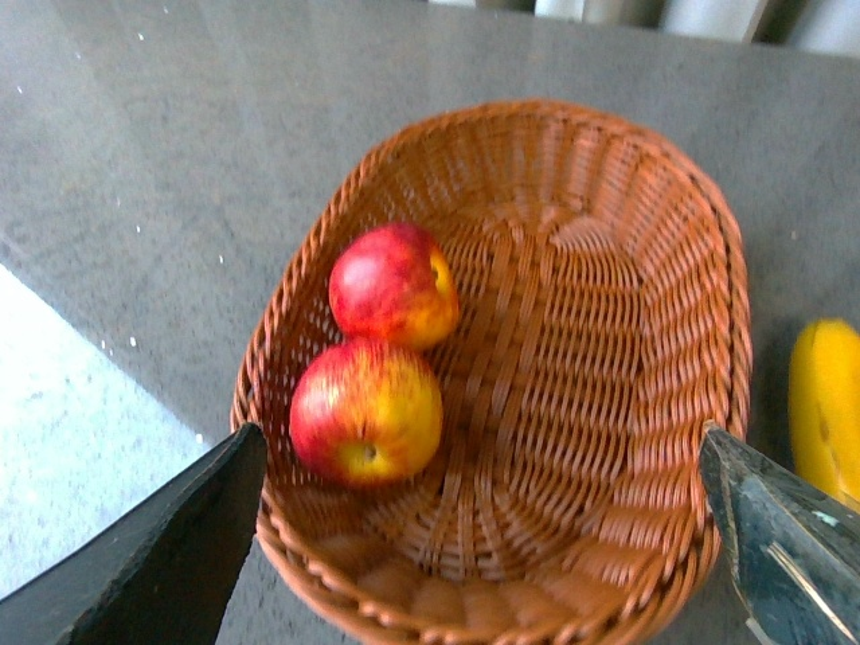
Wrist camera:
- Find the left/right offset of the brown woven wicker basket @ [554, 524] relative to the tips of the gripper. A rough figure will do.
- 53 mm to the right
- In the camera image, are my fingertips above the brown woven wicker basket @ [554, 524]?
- yes
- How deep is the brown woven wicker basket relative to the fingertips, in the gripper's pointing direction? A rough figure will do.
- 103 mm
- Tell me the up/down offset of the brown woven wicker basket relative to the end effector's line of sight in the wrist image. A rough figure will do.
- 146 mm down
